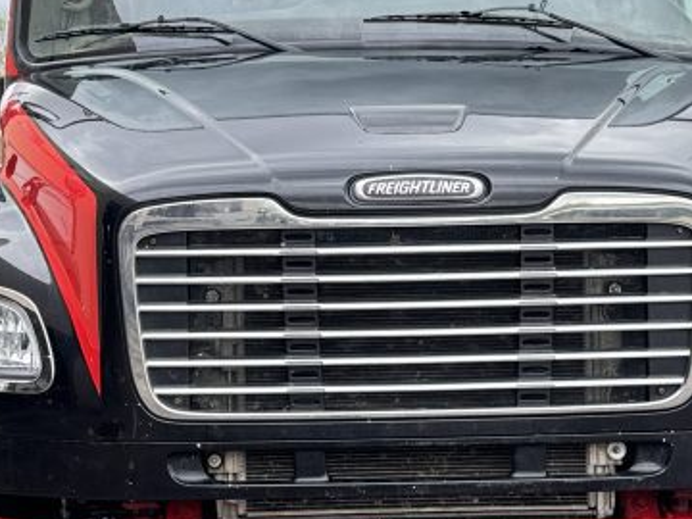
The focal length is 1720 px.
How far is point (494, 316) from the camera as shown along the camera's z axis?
347 cm

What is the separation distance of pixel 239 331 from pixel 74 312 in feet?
1.15

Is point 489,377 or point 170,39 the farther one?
point 170,39

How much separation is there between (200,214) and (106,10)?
145cm

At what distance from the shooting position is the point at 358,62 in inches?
168

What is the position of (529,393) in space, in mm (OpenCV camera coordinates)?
(373, 271, 3478)

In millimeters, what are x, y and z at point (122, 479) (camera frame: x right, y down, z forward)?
(-452, 444, 3478)

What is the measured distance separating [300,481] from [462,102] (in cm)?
96

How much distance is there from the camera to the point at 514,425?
3.47m

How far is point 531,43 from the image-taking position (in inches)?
175

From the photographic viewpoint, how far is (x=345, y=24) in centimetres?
454

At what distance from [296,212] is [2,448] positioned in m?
0.78

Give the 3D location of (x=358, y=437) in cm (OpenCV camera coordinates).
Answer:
(3, 36, 346)

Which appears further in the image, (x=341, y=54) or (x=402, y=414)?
(x=341, y=54)

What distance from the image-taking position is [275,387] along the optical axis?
3458 millimetres

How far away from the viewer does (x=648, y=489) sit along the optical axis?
3520 mm

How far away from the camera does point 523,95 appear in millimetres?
3959

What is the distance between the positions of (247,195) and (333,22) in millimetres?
1230

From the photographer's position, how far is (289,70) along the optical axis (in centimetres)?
419

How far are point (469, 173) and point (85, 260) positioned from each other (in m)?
0.80

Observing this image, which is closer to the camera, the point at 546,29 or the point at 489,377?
the point at 489,377
